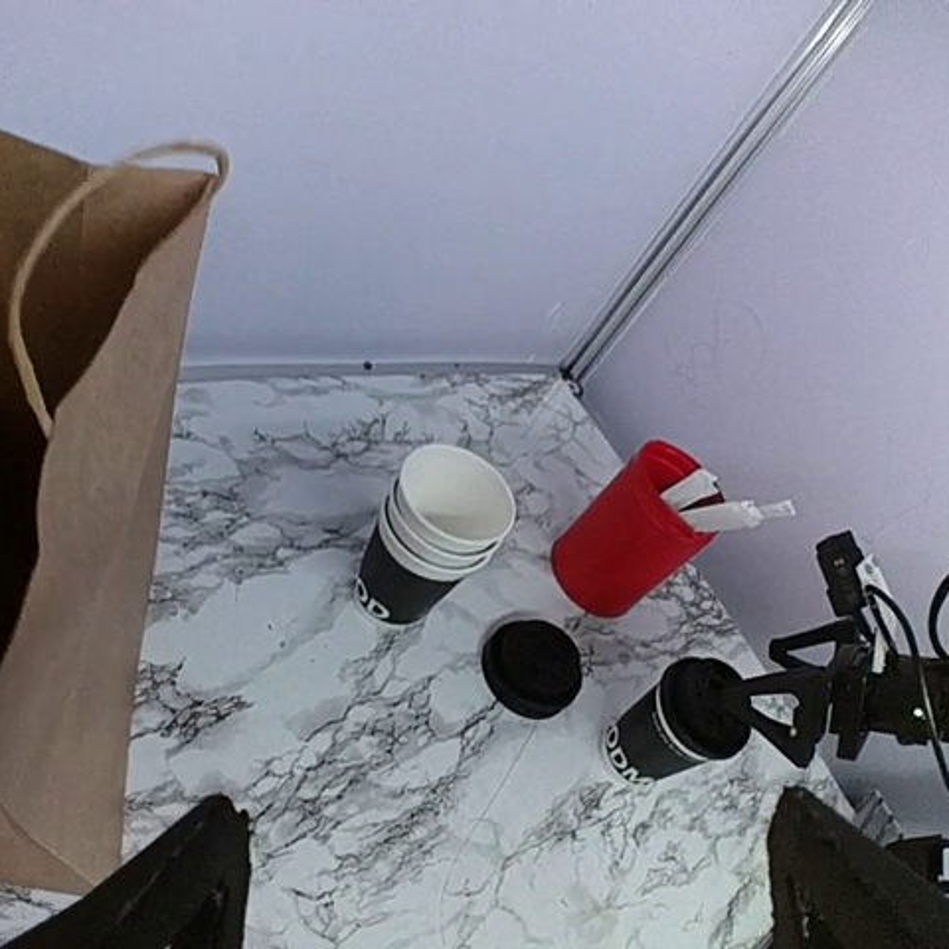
Would turning the camera to the right make the cup seen at column 675, row 730 drift toward the edge of the frame?
No
Would a small move of the gripper to the camera's right take it farther from the cup seen at column 675, row 730?
No
